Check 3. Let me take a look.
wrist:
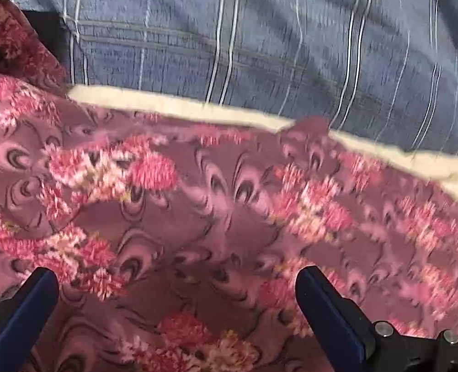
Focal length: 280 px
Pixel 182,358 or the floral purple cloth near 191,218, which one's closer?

The nearer one is pixel 182,358.

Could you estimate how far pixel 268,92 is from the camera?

Pixel 268,92 sits about 281 mm away.

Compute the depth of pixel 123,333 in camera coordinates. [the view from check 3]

I'd say 114 mm.

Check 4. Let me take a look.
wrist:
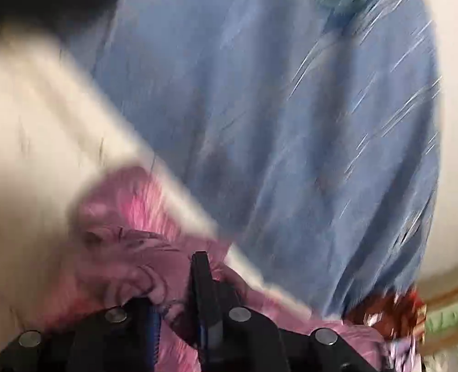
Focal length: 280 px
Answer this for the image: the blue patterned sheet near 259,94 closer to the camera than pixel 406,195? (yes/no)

yes

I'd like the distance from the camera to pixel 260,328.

Pixel 260,328 sits about 72 mm away.

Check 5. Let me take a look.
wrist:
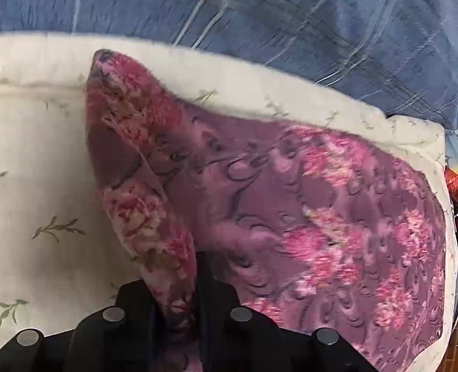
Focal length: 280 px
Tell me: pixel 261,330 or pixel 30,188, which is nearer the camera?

Pixel 261,330 is closer.

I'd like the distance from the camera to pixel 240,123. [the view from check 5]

About 207 mm from the camera.

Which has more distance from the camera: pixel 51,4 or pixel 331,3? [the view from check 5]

Pixel 331,3 is the more distant one.

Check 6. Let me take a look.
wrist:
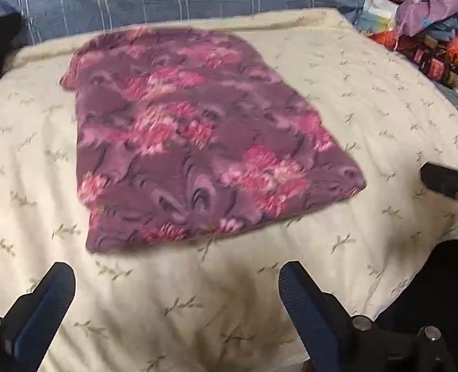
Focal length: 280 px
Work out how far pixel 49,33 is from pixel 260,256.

That's roughly 487 mm.

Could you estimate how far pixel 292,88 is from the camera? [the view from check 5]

About 241 mm.

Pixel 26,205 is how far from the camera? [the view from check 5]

About 124 mm.

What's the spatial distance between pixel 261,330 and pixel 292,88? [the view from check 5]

It's about 218 mm.

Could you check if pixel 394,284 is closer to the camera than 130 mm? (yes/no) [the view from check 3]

no

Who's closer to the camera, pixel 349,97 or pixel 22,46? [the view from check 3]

Pixel 22,46 is nearer.

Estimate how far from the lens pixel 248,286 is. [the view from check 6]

Pixel 248,286 sits about 196 mm away.

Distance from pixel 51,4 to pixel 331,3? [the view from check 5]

Looks like 187 mm.

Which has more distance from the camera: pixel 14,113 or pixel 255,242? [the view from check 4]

It's pixel 255,242.

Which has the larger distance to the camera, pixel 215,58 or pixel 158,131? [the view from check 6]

Pixel 215,58 is further away.

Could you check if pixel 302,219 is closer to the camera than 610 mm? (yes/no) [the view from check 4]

yes

